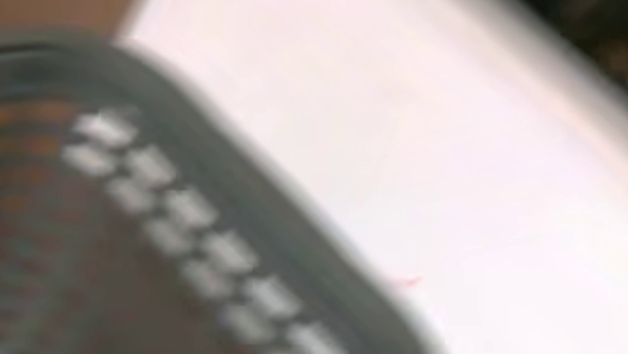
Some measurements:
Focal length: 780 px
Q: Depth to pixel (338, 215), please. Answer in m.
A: Roughly 0.664 meters
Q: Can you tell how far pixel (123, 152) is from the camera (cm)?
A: Roughly 45.7 centimeters
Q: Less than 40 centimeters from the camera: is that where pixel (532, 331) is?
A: No
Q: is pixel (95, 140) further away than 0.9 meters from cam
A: No
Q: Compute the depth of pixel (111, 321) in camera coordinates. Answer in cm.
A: Roughly 48.7 centimeters
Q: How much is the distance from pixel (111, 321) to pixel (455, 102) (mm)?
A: Roughly 298 millimeters
